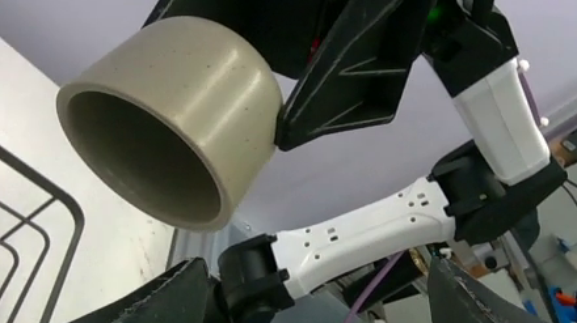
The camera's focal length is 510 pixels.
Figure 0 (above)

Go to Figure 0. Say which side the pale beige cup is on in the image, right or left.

Left

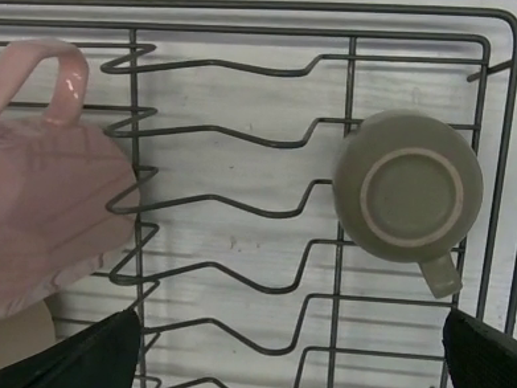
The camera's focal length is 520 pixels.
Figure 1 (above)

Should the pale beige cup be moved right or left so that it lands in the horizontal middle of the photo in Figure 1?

Left

